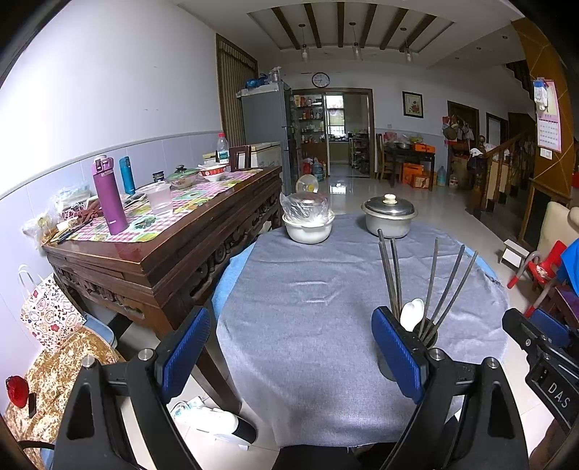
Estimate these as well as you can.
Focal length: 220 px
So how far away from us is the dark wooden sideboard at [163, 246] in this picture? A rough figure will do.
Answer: 38cm
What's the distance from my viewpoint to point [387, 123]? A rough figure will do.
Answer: 380cm
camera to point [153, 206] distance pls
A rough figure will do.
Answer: 50cm
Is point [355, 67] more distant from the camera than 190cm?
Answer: Yes
